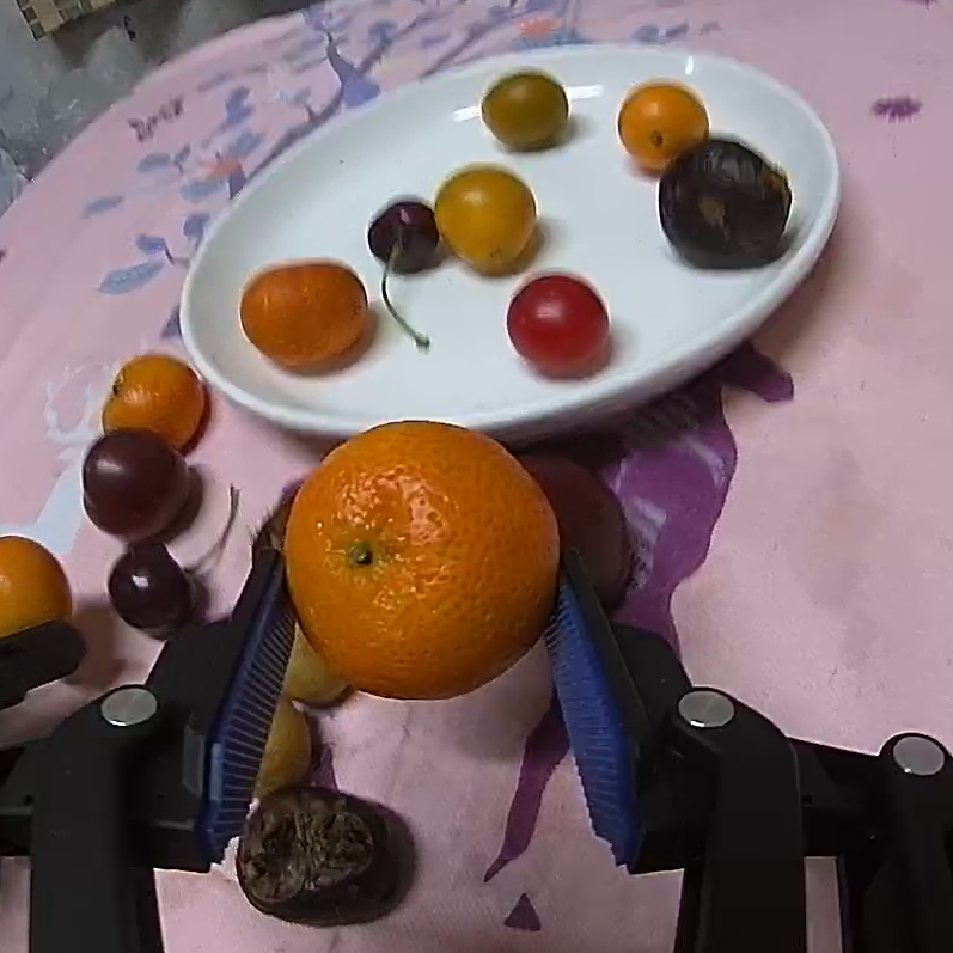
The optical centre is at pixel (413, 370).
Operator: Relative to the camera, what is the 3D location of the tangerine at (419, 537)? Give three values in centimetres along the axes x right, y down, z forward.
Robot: (0.0, 2.1, 9.9)
